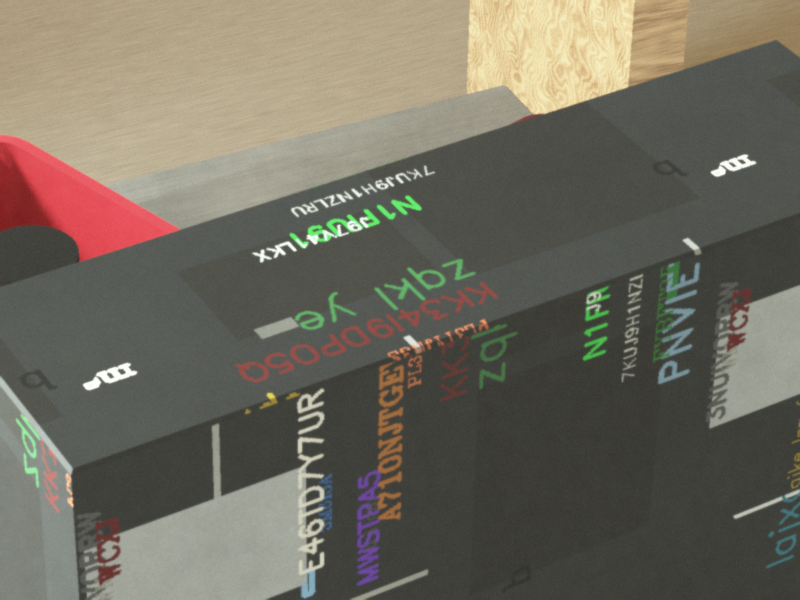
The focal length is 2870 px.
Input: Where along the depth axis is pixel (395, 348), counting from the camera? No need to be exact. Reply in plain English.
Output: Pixel (395, 348) sits about 0.54 m away.
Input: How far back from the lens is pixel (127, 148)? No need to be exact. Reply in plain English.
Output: Its depth is about 2.71 m.
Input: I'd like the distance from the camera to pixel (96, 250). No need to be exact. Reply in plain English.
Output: Its depth is about 1.04 m.
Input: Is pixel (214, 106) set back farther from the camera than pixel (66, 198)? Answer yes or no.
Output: Yes
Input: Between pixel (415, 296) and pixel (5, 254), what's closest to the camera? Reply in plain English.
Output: Going with pixel (415, 296).
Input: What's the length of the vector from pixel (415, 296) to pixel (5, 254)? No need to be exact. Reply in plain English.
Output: Approximately 0.33 m.
